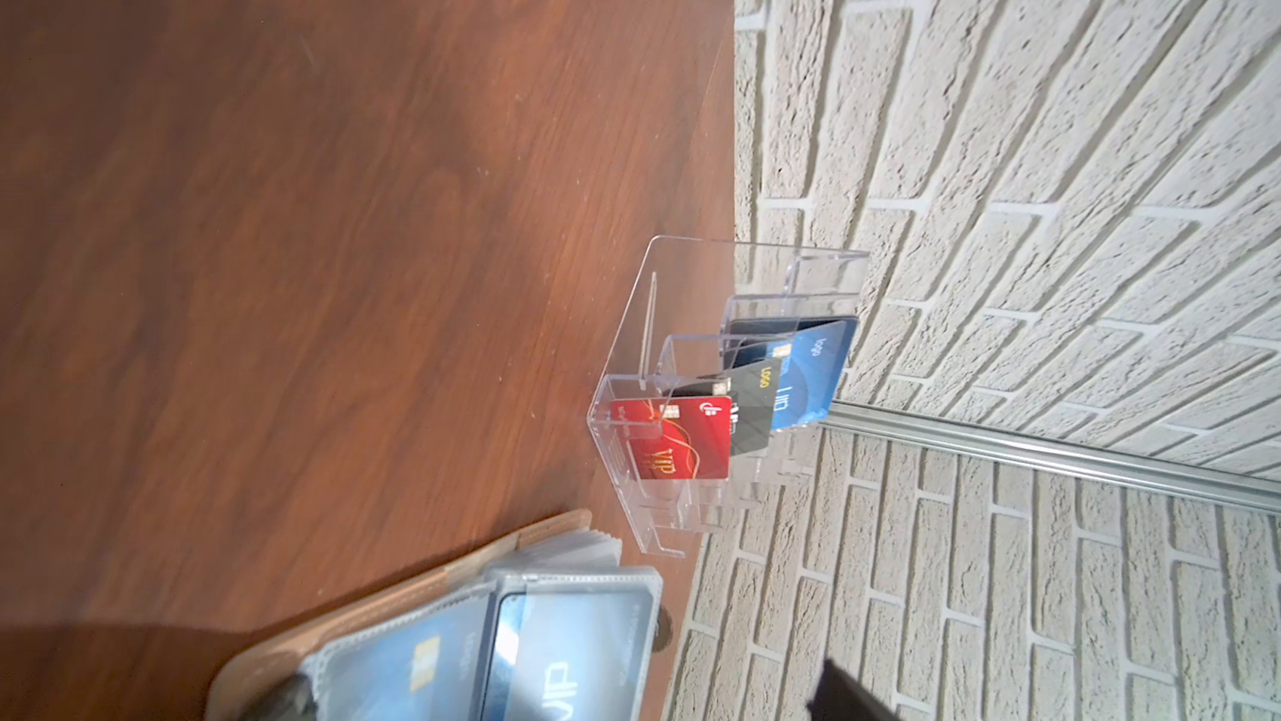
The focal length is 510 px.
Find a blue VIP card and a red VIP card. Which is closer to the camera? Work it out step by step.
Blue VIP card: pixel (395, 679), depth ≈ 11.7 cm
Red VIP card: pixel (687, 453), depth ≈ 26.3 cm
Comparison: 11.7 < 26.3
Answer: blue VIP card
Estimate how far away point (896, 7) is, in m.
0.34
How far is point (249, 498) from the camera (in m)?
0.08
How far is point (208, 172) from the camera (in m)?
0.07
